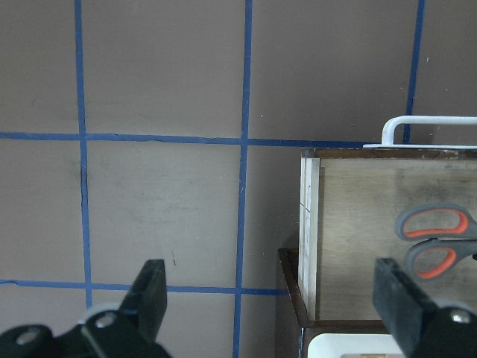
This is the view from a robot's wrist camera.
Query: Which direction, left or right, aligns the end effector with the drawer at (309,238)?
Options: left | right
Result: right
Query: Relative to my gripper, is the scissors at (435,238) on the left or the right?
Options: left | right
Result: right
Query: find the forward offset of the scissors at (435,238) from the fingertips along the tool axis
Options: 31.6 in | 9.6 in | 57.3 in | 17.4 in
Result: 9.6 in
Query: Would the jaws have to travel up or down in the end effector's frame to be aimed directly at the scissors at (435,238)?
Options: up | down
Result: down
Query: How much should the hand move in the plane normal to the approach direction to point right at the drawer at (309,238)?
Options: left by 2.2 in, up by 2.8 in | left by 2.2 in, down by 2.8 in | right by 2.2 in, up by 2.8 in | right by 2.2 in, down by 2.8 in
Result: right by 2.2 in, down by 2.8 in
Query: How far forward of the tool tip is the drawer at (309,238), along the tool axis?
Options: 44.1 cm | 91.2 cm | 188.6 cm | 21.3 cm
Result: 21.3 cm
